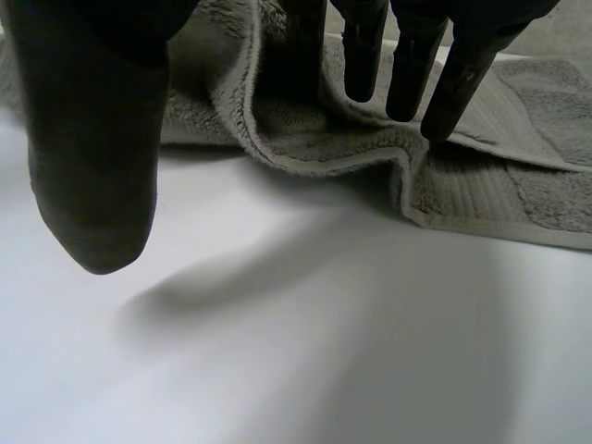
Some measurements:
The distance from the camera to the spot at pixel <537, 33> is 55.8 centimeters.
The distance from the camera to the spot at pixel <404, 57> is 13.6 centimeters.
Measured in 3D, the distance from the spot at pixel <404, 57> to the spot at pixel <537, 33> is 58.6 centimeters.
